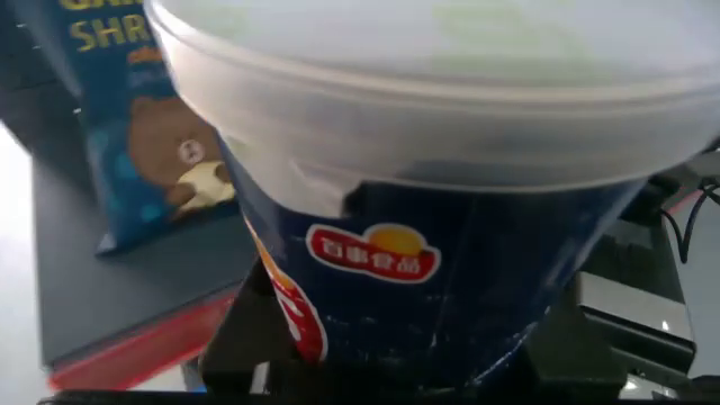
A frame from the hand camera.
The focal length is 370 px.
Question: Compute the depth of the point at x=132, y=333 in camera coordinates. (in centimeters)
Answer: 27.2

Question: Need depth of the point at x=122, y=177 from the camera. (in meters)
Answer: 0.288

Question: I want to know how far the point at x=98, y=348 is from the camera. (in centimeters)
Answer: 26.4

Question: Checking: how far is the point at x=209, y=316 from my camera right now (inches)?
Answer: 11.7

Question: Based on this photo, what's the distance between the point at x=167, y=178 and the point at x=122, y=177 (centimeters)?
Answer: 3.2

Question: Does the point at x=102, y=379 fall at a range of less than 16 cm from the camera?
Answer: No.

